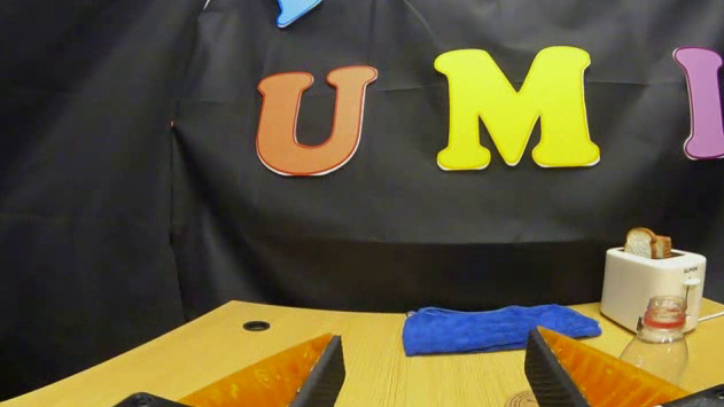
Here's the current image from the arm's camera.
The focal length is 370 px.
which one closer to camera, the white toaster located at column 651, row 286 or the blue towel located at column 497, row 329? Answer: the white toaster
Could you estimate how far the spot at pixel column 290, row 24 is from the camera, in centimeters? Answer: around 86.0 cm
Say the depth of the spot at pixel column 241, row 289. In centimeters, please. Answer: around 88.0 cm
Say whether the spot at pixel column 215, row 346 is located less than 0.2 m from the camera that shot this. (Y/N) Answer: N
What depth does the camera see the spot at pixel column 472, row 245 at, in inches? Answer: around 27.0 in
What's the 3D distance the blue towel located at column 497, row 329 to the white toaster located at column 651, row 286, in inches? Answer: around 10.4 in
